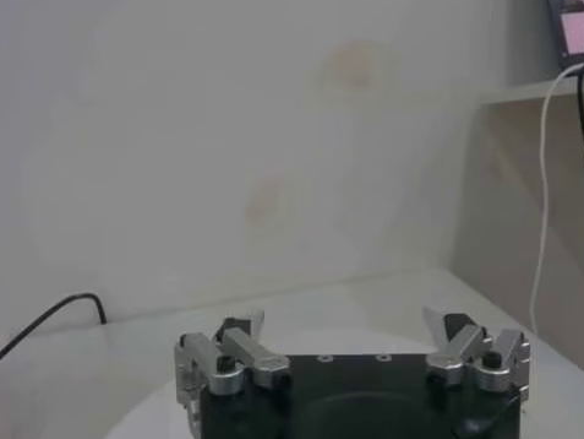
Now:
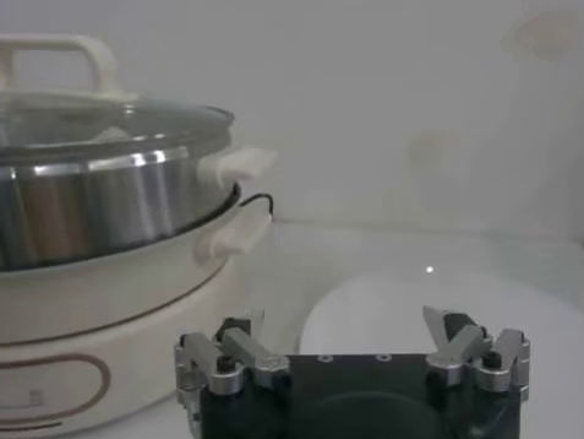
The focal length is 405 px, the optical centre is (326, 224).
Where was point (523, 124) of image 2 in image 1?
[354, 159]
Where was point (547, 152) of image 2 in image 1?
[386, 183]
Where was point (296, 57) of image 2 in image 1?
[88, 131]
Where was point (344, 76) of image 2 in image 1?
[150, 143]
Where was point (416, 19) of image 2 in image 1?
[214, 71]
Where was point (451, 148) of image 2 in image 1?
[288, 198]
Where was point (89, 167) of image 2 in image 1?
out of view
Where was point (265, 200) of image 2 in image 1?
[88, 302]
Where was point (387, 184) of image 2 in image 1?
[229, 251]
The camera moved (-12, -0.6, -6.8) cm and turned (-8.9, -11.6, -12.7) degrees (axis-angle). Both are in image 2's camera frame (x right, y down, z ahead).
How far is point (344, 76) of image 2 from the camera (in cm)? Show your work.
Same point in image 1: (150, 143)
Lens distortion: small
Without the rotation = (150, 143) rotated by (8.9, 11.6, 12.7) degrees = (262, 54)
Shift in x = 262 - 344 = -82 px
Pixels from centre = 262 - 326 = -64 px
Depth = (focal length · move right - pixels from centre · move ahead) / shift = (405 · (-12) - (-64) · (-6.8)) / (-82) = (-4860 - 435.2) / (-82) = -5295.2 / (-82) = 64.6 cm
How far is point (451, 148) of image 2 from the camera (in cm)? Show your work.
Same point in image 1: (288, 198)
Lens distortion: small
Without the rotation = (288, 198) rotated by (8.9, 11.6, 12.7) degrees = (384, 135)
Shift in x = 384 - 451 = -67 px
Pixels from centre = 384 - 326 = 58 px
Depth = (focal length · move right - pixels from centre · move ahead) / shift = (405 · (-12) - 58 · (-6.8)) / (-67) = (-4860 - (-394.4)) / (-67) = -4465.6 / (-67) = 66.7 cm
